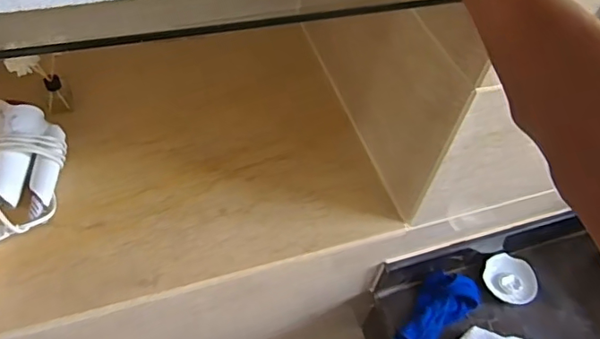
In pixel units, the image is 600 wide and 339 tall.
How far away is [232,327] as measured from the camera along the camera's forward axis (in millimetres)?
1583

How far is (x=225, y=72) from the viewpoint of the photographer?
3.192ft

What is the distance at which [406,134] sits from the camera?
743 millimetres

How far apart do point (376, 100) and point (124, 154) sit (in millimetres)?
415

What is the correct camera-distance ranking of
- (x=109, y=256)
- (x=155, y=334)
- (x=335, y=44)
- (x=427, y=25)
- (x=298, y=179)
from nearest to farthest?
(x=427, y=25), (x=109, y=256), (x=298, y=179), (x=335, y=44), (x=155, y=334)

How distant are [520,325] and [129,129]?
31.41 inches

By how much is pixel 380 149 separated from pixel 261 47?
33.6cm

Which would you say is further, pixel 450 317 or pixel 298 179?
pixel 450 317

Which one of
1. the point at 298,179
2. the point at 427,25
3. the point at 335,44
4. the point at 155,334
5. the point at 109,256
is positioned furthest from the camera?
the point at 155,334

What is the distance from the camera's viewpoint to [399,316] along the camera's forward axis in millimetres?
953

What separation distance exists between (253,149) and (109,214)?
0.238m

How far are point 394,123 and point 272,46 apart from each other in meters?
0.344

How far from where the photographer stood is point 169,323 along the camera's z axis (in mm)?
1552

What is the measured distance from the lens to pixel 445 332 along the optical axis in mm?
931

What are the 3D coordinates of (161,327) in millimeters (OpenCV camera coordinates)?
(-413, 466, 1543)

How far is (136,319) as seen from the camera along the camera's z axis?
1524 mm

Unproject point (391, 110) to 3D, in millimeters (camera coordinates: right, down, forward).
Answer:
(141, -92, 773)

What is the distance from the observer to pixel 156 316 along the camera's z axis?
154.5 cm

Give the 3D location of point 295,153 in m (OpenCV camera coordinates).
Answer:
(-0.006, -0.027, 0.806)

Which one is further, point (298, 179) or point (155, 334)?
point (155, 334)

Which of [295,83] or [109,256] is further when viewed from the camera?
[295,83]

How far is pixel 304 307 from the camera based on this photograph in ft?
5.258

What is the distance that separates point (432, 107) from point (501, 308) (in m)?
0.501
